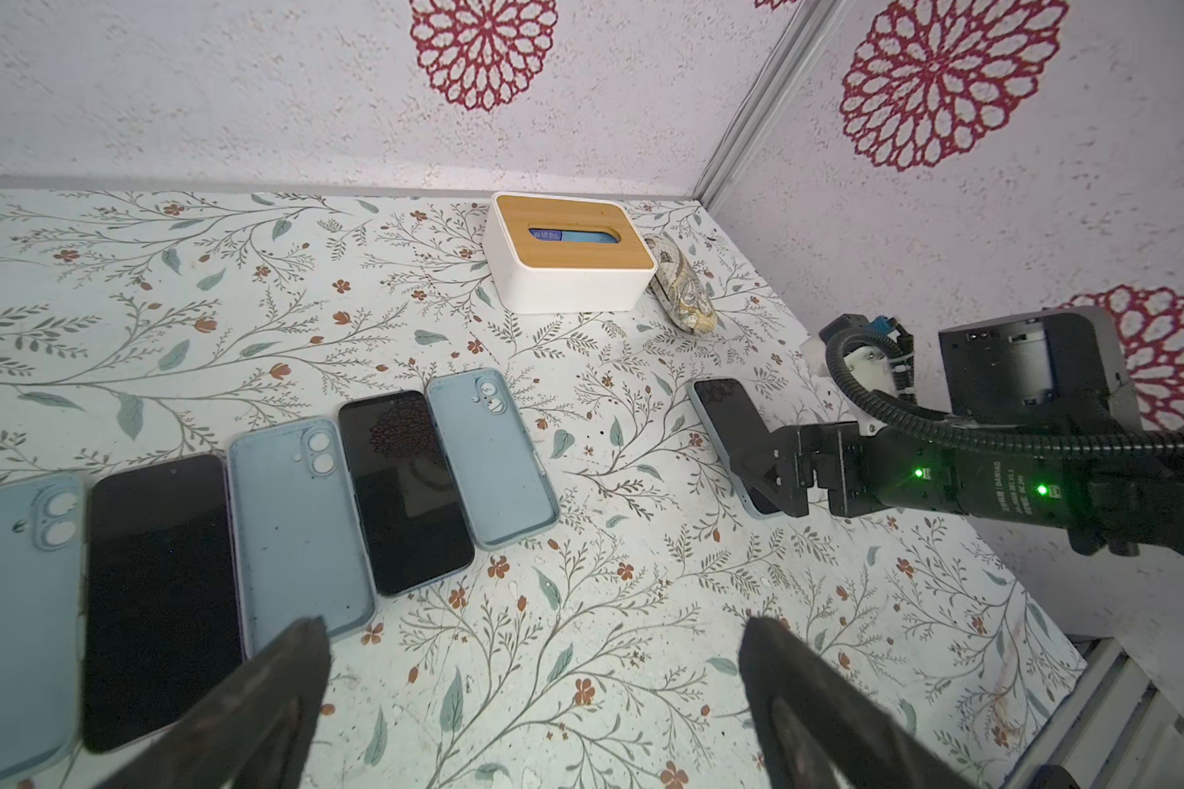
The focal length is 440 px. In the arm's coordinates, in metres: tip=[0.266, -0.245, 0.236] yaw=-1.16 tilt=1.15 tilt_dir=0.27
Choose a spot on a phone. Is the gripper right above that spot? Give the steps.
Phone: at (420, 547)
Going straight down, the gripper lands at: (432, 716)
Error right in the image ≈ -0.023 m
Error up in the image ≈ 0.093 m
Image right, in the arm's axes = (cos(yaw), sin(yaw)) = (cos(-1.16), sin(-1.16)) = (0.399, -0.917)
Image up, in the arm's axes = (-sin(yaw), cos(yaw)) = (0.917, 0.399)
Move = error right × image right + error up × image up = -0.023 × (0.399, -0.917) + 0.093 × (0.917, 0.399) = (0.076, 0.058) m
New position = tip + move = (0.266, -0.245) + (0.076, 0.058) = (0.342, -0.187) m
Length of the move = √(0.076² + 0.058²) = 0.096 m
Lined up (within 0.02 m)? 0.096 ≥ 0.02, so no
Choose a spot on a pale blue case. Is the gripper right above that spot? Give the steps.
Pale blue case: at (500, 476)
Going straight down, the gripper lands at: (432, 716)
Error right in the image ≈ 0.032 m
Error up in the image ≈ 0.154 m
Image right, in the arm's axes = (cos(yaw), sin(yaw)) = (cos(-1.16), sin(-1.16)) = (0.399, -0.917)
Image up, in the arm's axes = (-sin(yaw), cos(yaw)) = (0.917, 0.399)
Move = error right × image right + error up × image up = 0.032 × (0.399, -0.917) + 0.154 × (0.917, 0.399) = (0.154, 0.032) m
New position = tip + move = (0.266, -0.245) + (0.154, 0.032) = (0.420, -0.213) m
Length of the move = √(0.154² + 0.032²) = 0.157 m
Lined up (within 0.02 m)? 0.157 ≥ 0.02, so no
